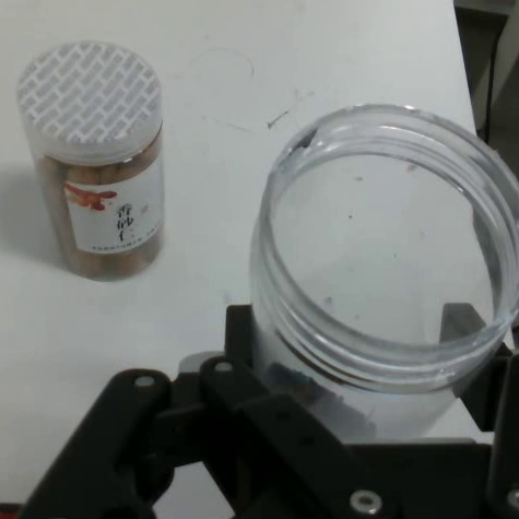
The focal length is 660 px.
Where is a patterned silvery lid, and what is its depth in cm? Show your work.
Pixel: (89, 95)
Opposite edges: (19, 103), (160, 103)
Apparent size = 160 − 19 = 141 px
Actual size ≈ 6.1 cm
Depth = focal length × actual size ÷ apparent size = 660 × 6.1 ÷ 141 = 28.6 cm
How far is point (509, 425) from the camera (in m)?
0.117
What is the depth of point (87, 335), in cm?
36.1
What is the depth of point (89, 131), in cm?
28.6
